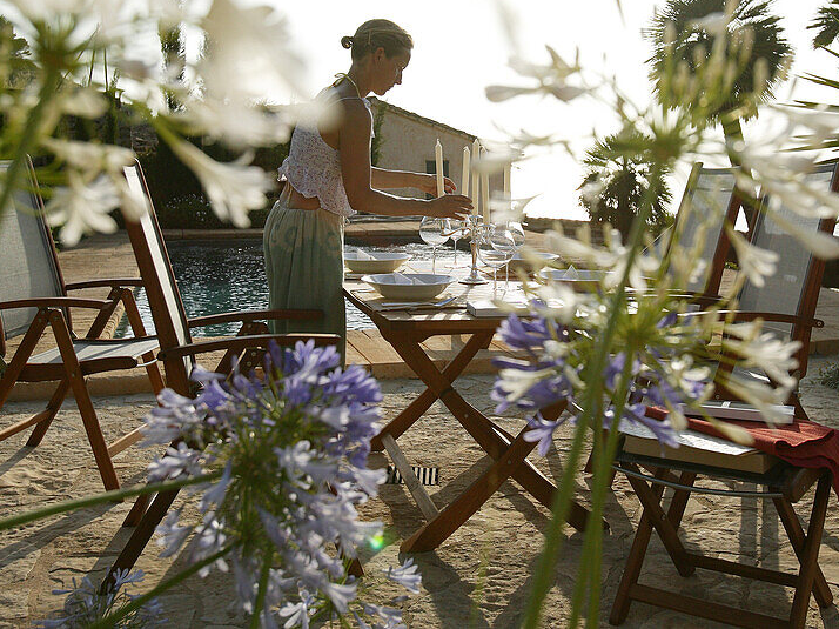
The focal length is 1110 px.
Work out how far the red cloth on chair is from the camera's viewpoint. The depth is 2.61 m.
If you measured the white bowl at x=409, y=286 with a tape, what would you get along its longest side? Probably 0.26 m.
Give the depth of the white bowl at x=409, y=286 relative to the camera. Maybe 3.29 m.
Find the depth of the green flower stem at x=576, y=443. It's 1.04 m away.
